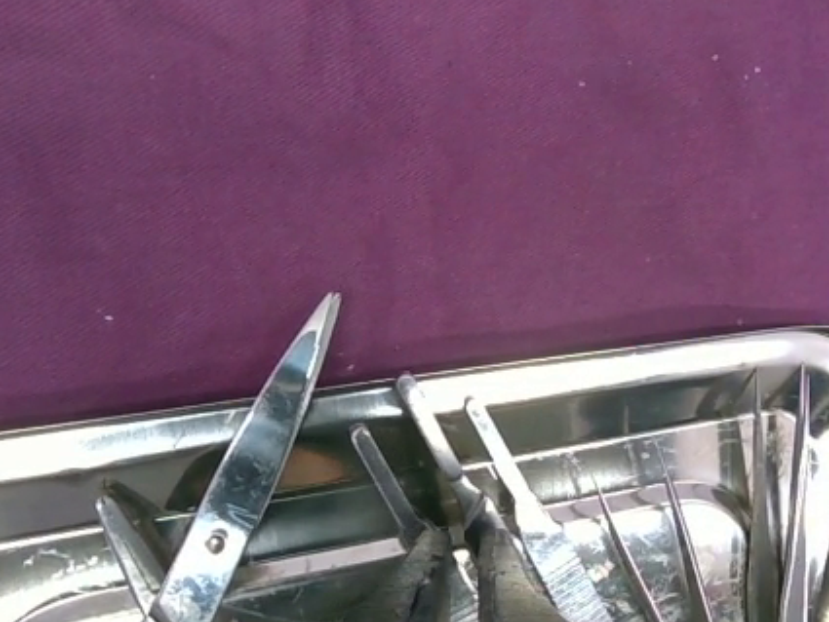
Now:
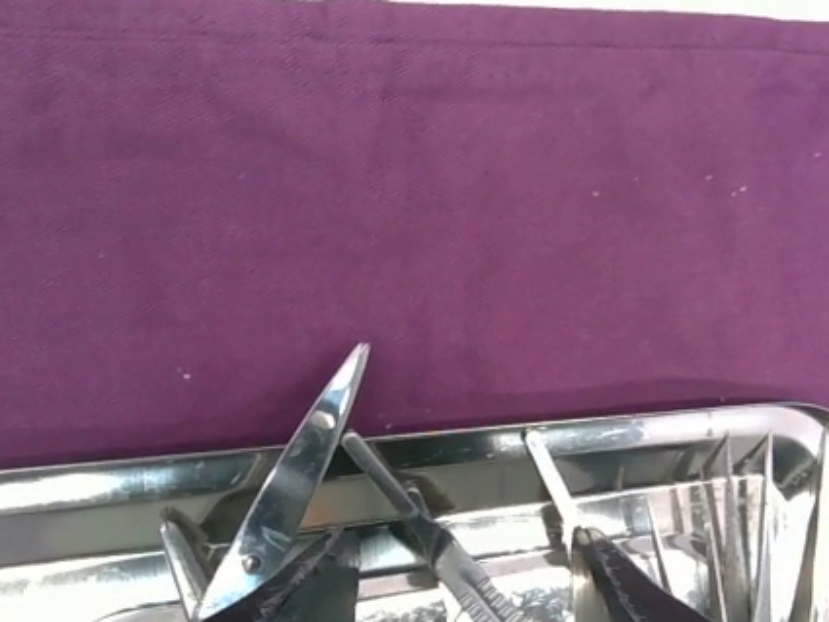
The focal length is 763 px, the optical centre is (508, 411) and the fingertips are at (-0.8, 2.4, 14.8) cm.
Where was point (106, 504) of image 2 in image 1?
[29, 479]
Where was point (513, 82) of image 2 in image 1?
out of view
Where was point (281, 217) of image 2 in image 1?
[204, 124]
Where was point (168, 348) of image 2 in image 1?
[84, 285]
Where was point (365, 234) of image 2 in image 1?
[306, 141]
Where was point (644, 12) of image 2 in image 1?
out of view
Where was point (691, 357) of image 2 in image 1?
[703, 275]
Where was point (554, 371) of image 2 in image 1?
[543, 298]
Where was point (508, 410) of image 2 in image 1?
[491, 346]
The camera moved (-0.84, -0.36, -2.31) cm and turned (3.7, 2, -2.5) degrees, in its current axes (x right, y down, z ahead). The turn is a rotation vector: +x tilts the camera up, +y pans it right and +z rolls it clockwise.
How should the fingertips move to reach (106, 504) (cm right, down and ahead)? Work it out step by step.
In image 1: (29, 479)
Lens distortion: small
With the camera's turn undone = (29, 479) rotated by (-3.7, -2, 2.5) degrees = (-16, 509)
Shift in x = -16 − 106 = -122 px
Pixels from centre = -16 − 508 = -524 px
Depth = (focal length × move right − pixels from centre × move ahead) ÷ shift = (763 × (-0.84) − (-524) × (-2.31)) ÷ (-122) = (-640.92 − 1210.44) ÷ (-122) = -1851.36 ÷ (-122) = 15.2 cm
Right of the camera = (x − centre x) × depth ÷ focal length = (106 − 508) × 15.2 ÷ 763 = -8.0 cm
Down from the camera = (y − centre y) × depth ÷ focal length = (504 − 411) × 15.2 ÷ 763 = 1.9 cm
From the fingertips = (right, down, depth) − fingertips = (-8.0, 1.9, 15.2) − (-0.8, 2.4, 14.8) = (-7.2, -0.5, 0.4) cm
Between the fingers? no
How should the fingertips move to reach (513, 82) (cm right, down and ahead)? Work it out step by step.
In image 1: out of view, so can't triangulate
Depth ≈ 16.4 cm
Right of the camera = (x − centre x) × depth ÷ focal length = (513 − 508) × 16.4 ÷ 763 = 0.1 cm
Down from the camera = (y − centre y) × depth ÷ focal length = (82 − 411) × 16.4 ÷ 763 = -7.1 cm
From the fingertips = (right, down, depth) − fingertips = (0.1, -7.1, 16.4) − (-0.8, 2.4, 14.8) = (0.9, -9.5, 1.6) cm
Between the fingers? no
